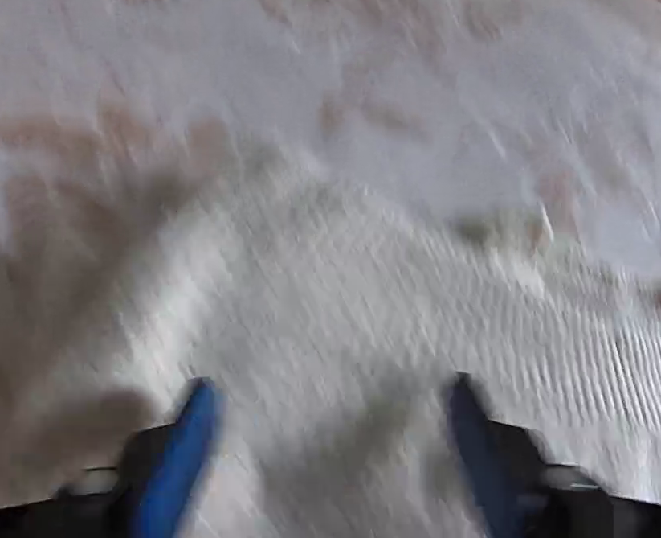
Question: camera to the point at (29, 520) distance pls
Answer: about 6.4 centimeters

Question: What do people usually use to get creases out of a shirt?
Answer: An iron

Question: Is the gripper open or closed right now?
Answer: It's open

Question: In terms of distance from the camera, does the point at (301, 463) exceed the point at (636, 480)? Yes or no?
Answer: no

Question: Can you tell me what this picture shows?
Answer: A gripper with two blue-and-black fingers is held over a crumpled, off-white ribbed piece of cloth lying on a pale fabric with brownish-pink patches.

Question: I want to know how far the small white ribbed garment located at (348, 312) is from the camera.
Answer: about 18.9 centimeters

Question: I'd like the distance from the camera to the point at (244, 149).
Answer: about 21.6 centimeters

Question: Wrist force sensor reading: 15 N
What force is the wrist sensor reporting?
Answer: 15 N

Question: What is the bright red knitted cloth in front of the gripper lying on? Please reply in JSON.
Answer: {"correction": "The knitted cloth is off-white, not bright red", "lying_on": "a pale fabric with brownish-pink patches"}

